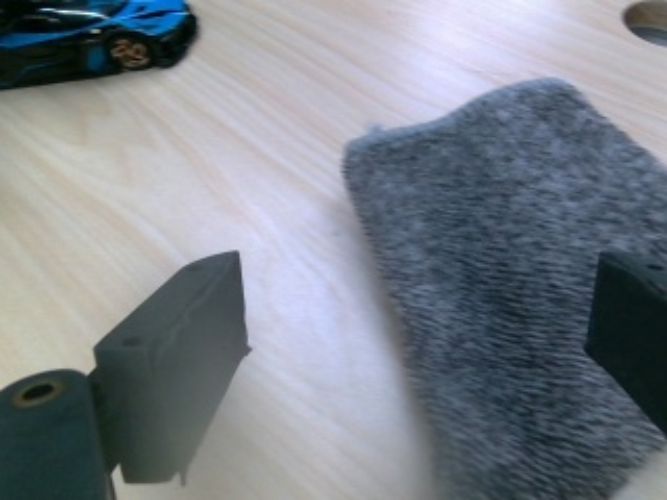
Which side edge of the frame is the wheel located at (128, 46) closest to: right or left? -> left
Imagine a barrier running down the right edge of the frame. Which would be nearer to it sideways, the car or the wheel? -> the wheel
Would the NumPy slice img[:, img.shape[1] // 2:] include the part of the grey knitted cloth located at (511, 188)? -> yes
